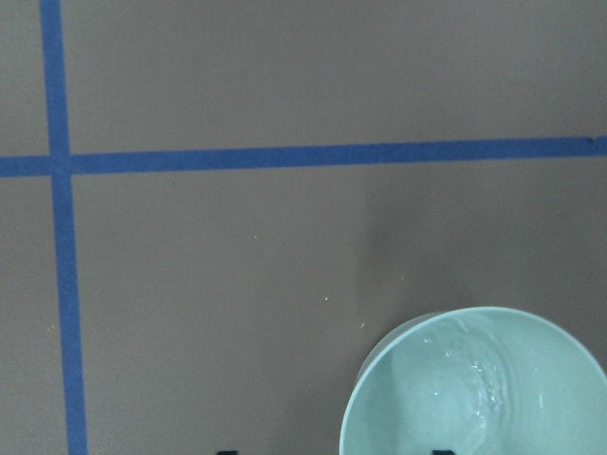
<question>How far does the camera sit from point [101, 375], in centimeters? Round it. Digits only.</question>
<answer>22</answer>
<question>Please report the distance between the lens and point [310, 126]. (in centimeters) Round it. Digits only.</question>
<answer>22</answer>
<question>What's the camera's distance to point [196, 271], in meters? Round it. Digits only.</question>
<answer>0.22</answer>
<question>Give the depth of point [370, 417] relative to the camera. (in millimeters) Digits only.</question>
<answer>226</answer>
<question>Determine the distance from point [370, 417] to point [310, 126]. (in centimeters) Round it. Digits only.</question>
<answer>15</answer>
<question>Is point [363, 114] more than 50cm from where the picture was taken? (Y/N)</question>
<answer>N.</answer>
